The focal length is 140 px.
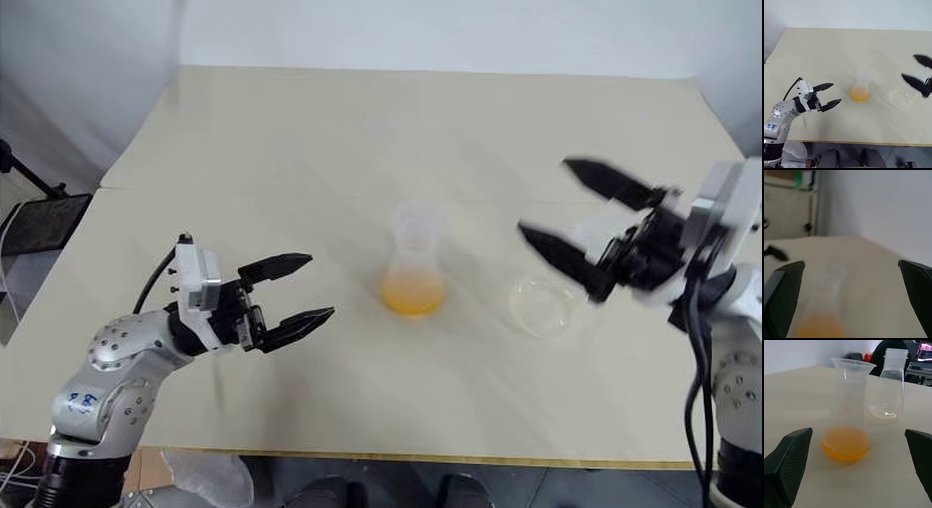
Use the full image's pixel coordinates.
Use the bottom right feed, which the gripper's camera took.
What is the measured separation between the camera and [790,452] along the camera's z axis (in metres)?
0.065

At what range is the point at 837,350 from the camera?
92.0 centimetres

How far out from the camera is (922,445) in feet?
0.261

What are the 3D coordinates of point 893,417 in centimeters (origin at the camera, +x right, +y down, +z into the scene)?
(12.1, -1.8, 36.4)

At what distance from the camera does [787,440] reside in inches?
2.82

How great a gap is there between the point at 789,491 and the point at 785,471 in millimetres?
11

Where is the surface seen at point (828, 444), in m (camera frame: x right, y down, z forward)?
(-0.033, 0.035, 0.232)

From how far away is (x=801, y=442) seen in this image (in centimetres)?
8.0

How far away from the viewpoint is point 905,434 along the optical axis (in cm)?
10.4

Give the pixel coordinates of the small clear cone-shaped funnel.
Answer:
(852,366)

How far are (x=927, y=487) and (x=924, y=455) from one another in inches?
0.69

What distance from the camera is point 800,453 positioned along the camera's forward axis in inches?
3.06

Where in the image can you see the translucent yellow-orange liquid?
[846, 448]

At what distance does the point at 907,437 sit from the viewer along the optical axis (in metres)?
0.102
